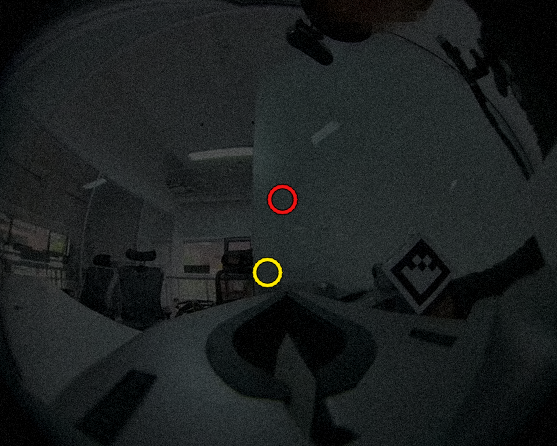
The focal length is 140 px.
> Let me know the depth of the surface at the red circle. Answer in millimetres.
approximately 385 millimetres
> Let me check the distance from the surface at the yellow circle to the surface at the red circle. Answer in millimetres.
approximately 205 millimetres
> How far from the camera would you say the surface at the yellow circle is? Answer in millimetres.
approximately 363 millimetres
